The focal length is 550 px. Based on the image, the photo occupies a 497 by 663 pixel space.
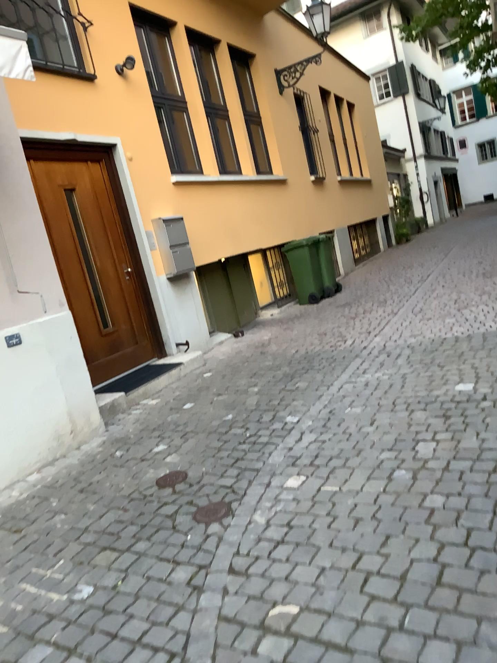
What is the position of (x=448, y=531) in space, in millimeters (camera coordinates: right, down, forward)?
(782, 805, 2139)

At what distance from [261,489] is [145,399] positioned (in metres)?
2.33

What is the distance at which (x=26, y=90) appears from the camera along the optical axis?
4914mm

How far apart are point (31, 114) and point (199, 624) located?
15.0ft

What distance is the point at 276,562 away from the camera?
223 cm

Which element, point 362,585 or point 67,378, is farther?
point 67,378

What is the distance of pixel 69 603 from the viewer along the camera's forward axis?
88.5 inches

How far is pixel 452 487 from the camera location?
7.97 ft

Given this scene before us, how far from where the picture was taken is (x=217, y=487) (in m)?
3.03

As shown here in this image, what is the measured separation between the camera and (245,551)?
2355mm

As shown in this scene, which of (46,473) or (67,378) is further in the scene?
(67,378)

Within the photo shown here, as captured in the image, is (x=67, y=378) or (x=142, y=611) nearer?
(x=142, y=611)

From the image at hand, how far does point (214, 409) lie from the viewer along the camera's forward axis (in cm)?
440

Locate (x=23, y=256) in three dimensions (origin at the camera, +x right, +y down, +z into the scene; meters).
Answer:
(-1.58, -0.48, 3.88)

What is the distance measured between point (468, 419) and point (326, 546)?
128 cm

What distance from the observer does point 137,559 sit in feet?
8.09

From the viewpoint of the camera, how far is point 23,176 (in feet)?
13.0

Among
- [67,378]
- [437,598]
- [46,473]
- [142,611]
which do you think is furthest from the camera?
[67,378]

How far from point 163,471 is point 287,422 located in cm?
94

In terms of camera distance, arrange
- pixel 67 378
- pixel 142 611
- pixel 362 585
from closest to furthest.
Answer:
pixel 362 585 < pixel 142 611 < pixel 67 378

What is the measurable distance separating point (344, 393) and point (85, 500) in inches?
78.1

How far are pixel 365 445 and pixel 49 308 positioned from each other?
2.42m

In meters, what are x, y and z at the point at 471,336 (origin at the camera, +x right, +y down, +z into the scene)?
(1.89, 0.11, 4.64)
